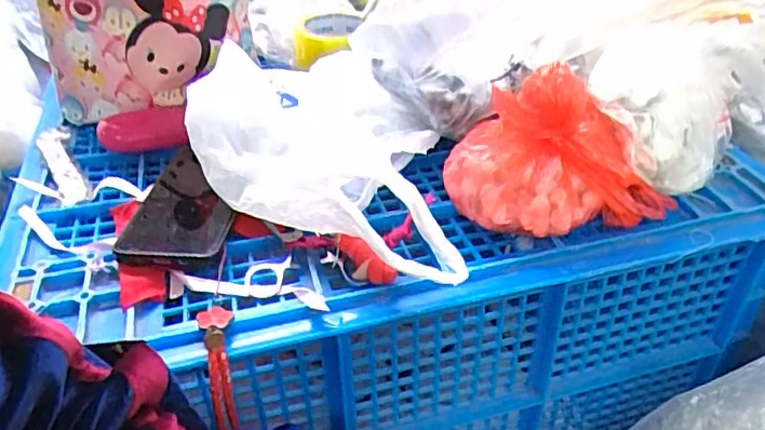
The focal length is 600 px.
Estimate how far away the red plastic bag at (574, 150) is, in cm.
46.6
